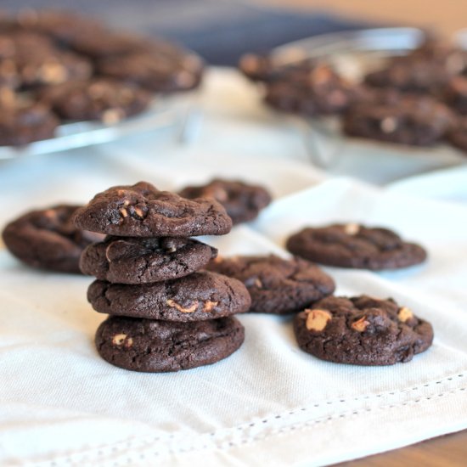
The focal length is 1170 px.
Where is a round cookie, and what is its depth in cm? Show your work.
Pixel: (172, 297)
Edges: (87, 299), (249, 297)
Size in the image = √((249 − 87)² + (299 − 297)²) = 162 px
Physical size ≈ 6.4 cm
Distance from the camera = focal length × physical size / size in the image = 1170 × 6.4 / 162 = 46.2 cm
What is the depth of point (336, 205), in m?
0.655
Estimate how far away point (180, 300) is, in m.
0.461
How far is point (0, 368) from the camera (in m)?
0.471
